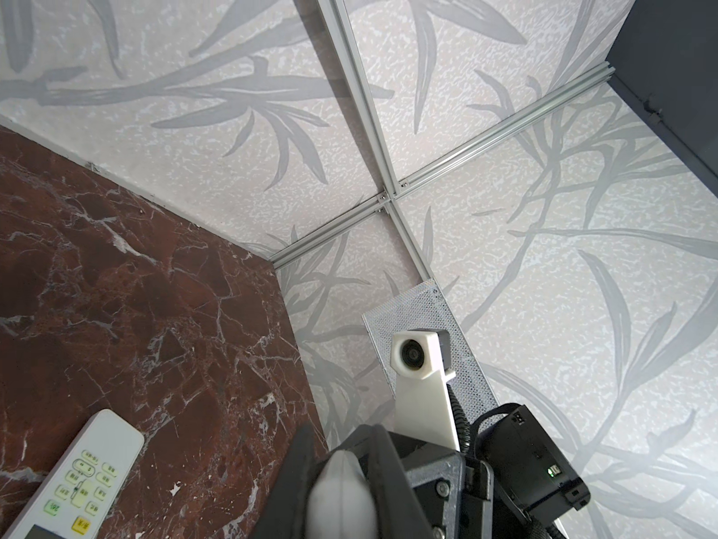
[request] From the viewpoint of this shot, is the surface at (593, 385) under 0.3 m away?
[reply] no
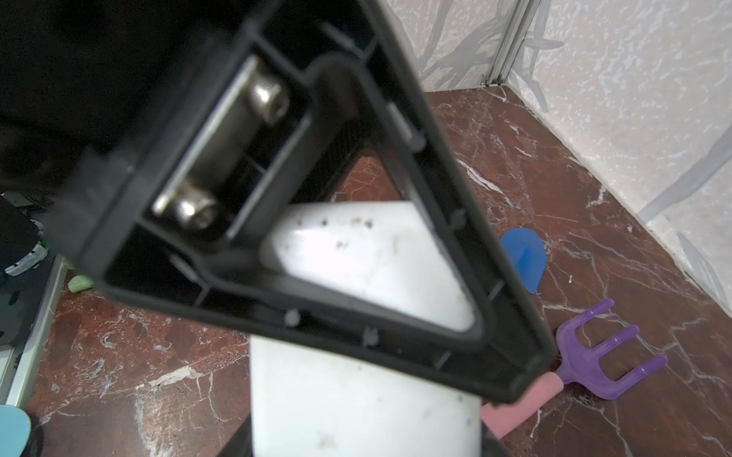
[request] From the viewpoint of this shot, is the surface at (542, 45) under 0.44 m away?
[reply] no
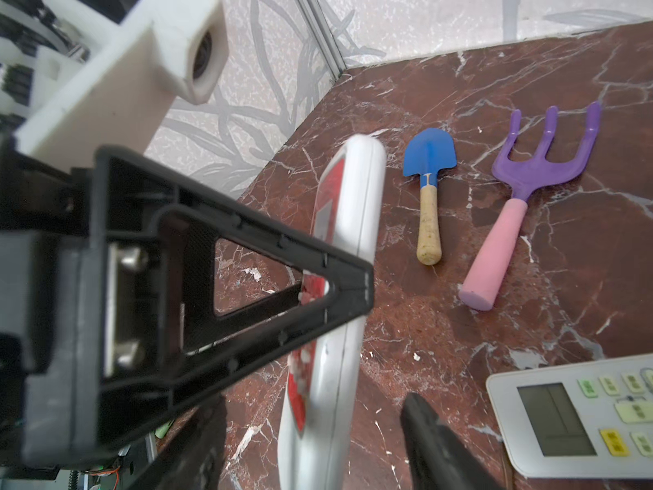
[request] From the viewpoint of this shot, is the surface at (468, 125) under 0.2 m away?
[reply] no
